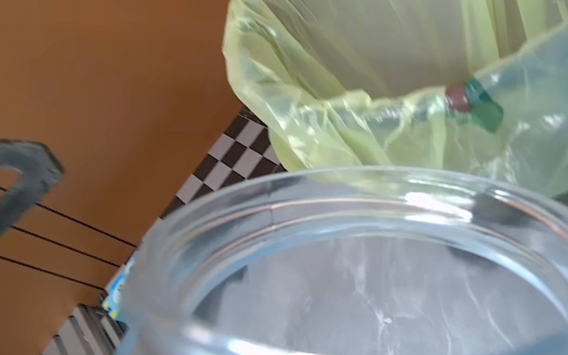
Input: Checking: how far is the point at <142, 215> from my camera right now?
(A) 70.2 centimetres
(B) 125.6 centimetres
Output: (A) 70.2 centimetres
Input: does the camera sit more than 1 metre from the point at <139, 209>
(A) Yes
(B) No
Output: (B) No
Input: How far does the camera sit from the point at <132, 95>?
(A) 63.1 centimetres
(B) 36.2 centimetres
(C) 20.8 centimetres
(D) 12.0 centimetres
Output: (A) 63.1 centimetres
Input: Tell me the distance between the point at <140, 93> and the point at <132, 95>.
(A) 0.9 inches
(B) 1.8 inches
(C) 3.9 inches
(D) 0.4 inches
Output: (D) 0.4 inches
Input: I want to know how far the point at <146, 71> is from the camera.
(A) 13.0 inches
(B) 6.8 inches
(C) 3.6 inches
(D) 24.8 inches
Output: (D) 24.8 inches
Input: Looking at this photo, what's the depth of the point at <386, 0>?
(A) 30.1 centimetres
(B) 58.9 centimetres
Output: (A) 30.1 centimetres
